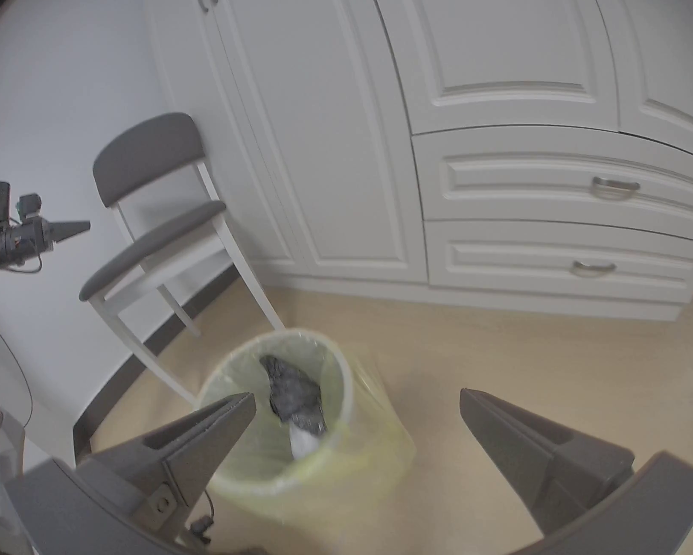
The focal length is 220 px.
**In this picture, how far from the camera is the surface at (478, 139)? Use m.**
0.318m.

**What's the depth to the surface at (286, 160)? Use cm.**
53.0cm.

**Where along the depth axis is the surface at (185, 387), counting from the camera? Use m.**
0.493m.

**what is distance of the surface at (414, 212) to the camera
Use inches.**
18.5in.

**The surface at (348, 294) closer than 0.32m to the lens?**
No.

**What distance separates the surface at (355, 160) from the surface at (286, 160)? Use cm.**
19.8cm.

